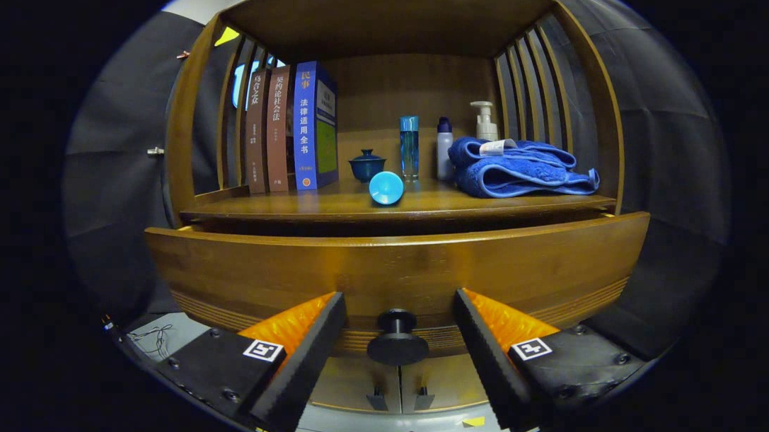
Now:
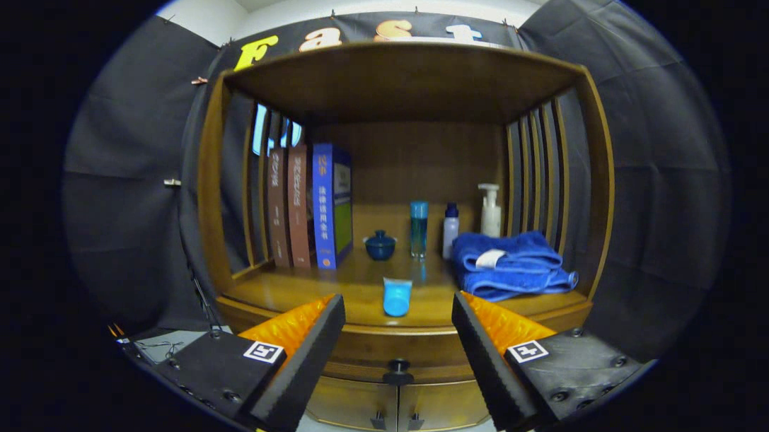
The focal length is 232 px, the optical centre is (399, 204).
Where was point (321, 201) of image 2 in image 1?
[302, 113]
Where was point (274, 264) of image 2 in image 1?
[247, 190]
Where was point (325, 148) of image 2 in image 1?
[309, 65]
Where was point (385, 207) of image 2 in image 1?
[373, 132]
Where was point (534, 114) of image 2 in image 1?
[520, 42]
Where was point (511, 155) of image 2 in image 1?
[502, 82]
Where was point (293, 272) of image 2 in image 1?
[268, 194]
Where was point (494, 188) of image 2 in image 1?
[487, 105]
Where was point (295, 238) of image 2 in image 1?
[273, 159]
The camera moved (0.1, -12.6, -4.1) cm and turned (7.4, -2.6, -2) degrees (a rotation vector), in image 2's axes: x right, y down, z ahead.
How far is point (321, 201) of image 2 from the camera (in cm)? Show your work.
Same point in image 1: (302, 113)
Lens distortion: too large to triangulate
Estimated depth ≈ 41.9 cm
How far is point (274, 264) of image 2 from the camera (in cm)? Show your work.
Same point in image 1: (247, 190)
Lens distortion: too large to triangulate
Estimated depth ≈ 40.1 cm
